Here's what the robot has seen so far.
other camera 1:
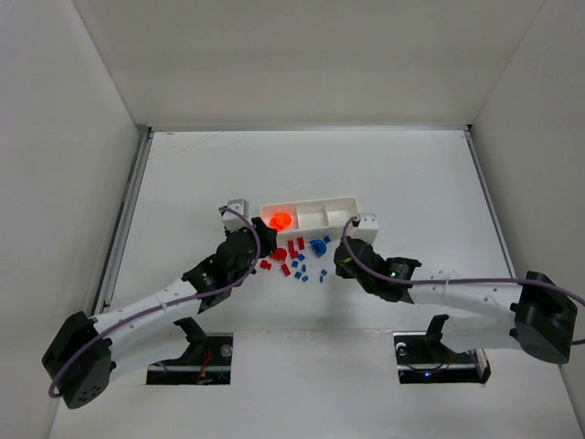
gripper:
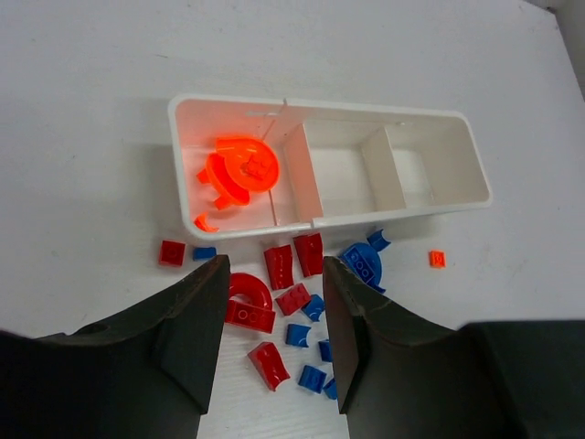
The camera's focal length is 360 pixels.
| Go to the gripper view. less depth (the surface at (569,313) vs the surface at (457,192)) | the surface at (457,192) |
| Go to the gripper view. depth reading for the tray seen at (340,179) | 33.8 centimetres |
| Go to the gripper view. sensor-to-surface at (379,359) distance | 6.0 centimetres |
